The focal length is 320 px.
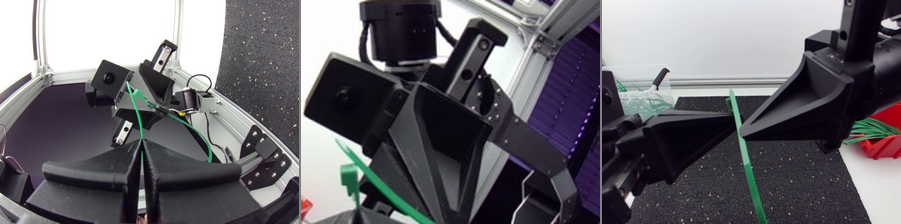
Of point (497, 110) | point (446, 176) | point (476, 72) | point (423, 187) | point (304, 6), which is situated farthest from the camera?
point (304, 6)

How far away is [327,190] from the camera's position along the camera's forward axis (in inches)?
30.75

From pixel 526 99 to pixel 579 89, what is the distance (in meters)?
2.151

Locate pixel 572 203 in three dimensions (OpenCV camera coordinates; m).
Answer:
(0.192, 0.132, 0.459)

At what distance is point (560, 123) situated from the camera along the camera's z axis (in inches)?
105.14

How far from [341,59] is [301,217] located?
0.571 m

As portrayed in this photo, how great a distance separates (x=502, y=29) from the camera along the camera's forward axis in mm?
846

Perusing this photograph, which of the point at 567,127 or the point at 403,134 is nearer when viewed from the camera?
the point at 403,134

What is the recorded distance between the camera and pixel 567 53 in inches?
107.47

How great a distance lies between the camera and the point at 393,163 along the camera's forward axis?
0.507 ft

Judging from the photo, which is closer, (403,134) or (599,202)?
(403,134)

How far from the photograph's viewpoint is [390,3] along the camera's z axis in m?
0.242

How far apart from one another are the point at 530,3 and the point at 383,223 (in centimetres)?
76.8

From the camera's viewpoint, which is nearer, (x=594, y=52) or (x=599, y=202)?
(x=599, y=202)

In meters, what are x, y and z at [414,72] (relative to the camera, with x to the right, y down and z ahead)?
(-0.029, -0.033, 0.270)

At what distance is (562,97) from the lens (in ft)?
8.827

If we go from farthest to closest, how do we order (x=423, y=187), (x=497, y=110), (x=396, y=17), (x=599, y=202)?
(x=599, y=202)
(x=497, y=110)
(x=396, y=17)
(x=423, y=187)

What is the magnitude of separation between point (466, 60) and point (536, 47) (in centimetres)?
67.1

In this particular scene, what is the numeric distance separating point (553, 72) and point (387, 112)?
106.57 inches

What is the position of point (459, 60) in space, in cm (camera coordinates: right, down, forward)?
(0.6, -3.0, 18.9)

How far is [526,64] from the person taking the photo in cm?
80.3

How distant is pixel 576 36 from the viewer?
2.753 meters

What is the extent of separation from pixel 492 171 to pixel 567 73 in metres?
2.210
